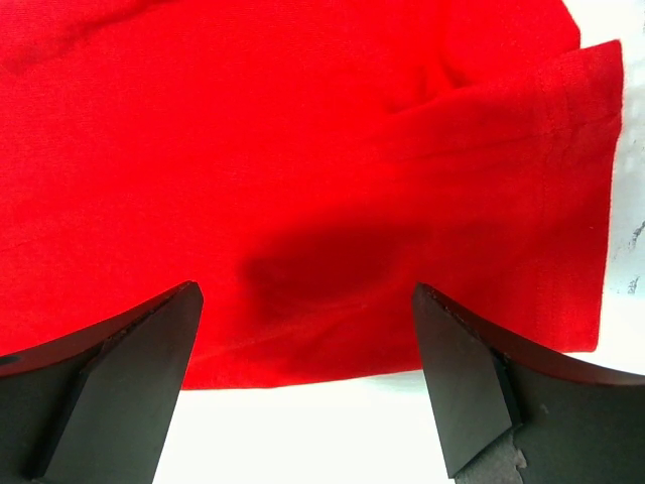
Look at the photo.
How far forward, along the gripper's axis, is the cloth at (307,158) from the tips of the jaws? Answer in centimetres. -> 5.5 centimetres
